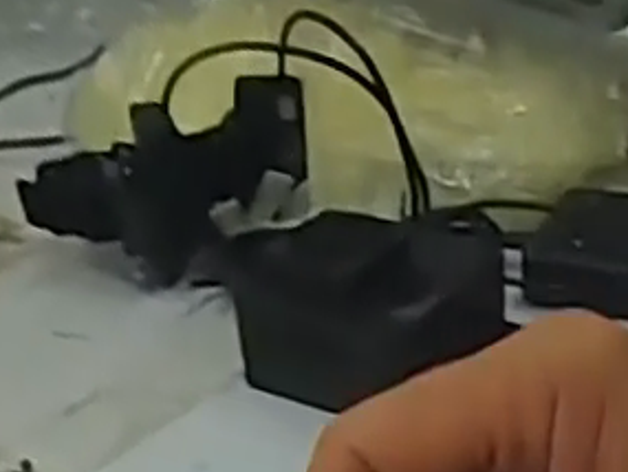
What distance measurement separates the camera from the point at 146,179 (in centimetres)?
52.9

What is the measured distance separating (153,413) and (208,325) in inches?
2.20

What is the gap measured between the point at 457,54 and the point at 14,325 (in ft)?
0.780

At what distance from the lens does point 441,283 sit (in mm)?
445

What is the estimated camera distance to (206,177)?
551 millimetres

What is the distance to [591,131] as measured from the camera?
0.563 m

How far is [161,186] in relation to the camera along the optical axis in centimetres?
53.1

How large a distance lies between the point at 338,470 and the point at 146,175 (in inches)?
12.13

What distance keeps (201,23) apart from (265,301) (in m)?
0.228

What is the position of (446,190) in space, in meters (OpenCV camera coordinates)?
(0.056, -0.019, 0.533)

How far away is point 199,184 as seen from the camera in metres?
0.548

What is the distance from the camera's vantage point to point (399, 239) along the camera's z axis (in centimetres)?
44.6

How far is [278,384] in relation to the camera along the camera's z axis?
0.466 metres

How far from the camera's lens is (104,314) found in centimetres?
53.5

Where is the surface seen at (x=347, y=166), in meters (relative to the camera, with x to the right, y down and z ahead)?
(0.015, -0.031, 0.566)

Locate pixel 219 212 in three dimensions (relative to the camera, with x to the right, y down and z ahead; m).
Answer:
(-0.040, -0.010, 0.549)

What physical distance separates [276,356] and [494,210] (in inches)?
4.71

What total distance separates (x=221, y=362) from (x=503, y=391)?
0.260 m
